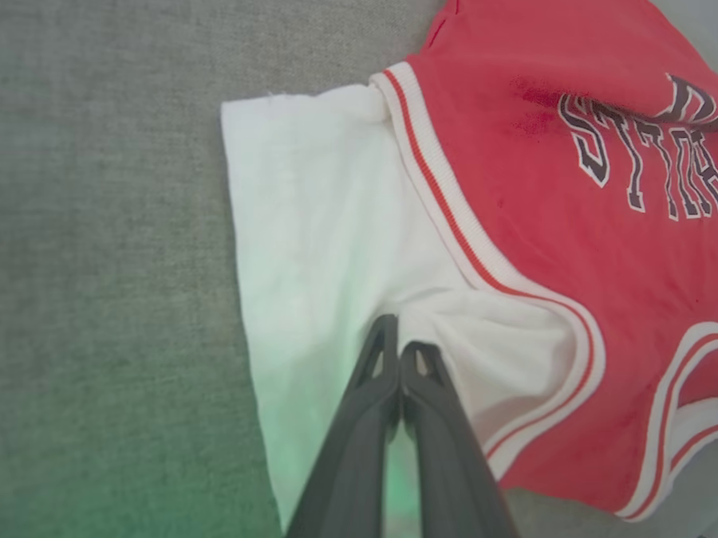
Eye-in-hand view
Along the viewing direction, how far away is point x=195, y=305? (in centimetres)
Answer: I'd estimate 10.1 centimetres.
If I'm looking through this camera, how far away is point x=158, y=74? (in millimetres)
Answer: The camera is 112 millimetres from point x=158, y=74.
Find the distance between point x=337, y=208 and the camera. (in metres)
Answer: 0.114 metres or so.
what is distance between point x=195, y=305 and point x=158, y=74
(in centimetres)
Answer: Straight line: 6.5 centimetres.
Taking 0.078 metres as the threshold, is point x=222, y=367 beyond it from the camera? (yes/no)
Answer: Yes
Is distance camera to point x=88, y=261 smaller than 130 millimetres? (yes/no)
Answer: Yes
